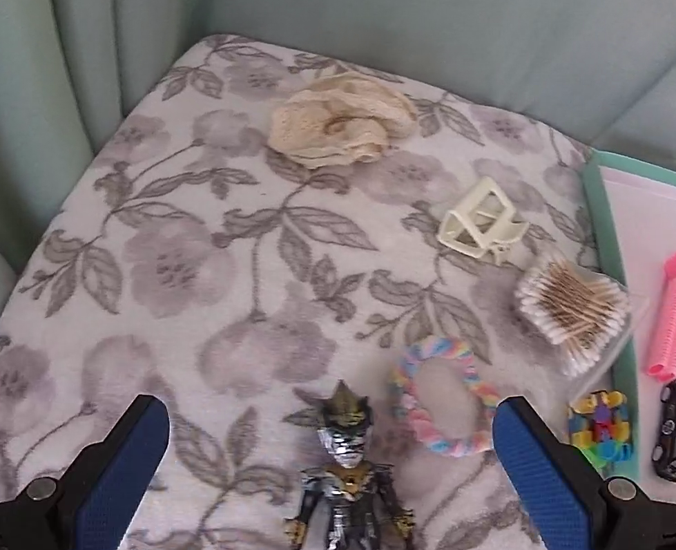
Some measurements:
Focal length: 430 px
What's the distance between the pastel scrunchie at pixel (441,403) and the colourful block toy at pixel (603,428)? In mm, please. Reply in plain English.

Taking depth into account, the pastel scrunchie at pixel (441,403) and the colourful block toy at pixel (603,428) are 97 mm apart.

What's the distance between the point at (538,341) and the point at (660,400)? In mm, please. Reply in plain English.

Taking depth into account, the point at (538,341) and the point at (660,400) are 112 mm apart.

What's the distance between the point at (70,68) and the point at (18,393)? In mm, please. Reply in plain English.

Taking depth into account, the point at (70,68) and the point at (18,393) are 211 mm apart.

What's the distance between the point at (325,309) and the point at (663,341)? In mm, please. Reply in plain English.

Taking depth into account, the point at (325,309) and the point at (663,341) are 236 mm apart.

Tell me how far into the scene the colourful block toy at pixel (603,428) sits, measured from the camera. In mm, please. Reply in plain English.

The picture puts the colourful block toy at pixel (603,428) at a depth of 191 mm.

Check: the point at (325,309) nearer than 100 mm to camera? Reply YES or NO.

NO

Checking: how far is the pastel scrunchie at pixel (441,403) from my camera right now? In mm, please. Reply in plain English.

The estimated depth of the pastel scrunchie at pixel (441,403) from the camera is 220 mm.

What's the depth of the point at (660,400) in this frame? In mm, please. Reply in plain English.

As far as I can tell, the point at (660,400) is 227 mm from the camera.

